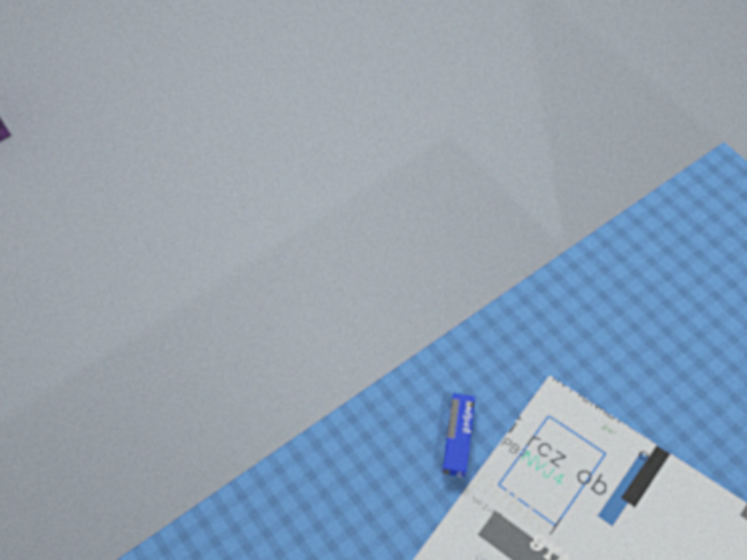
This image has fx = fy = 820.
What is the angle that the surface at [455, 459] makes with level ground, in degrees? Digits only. 0
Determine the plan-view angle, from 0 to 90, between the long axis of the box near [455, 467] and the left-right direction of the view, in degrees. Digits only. 81
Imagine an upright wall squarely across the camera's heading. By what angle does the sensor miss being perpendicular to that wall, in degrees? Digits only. 28
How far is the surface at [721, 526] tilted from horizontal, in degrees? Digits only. 0
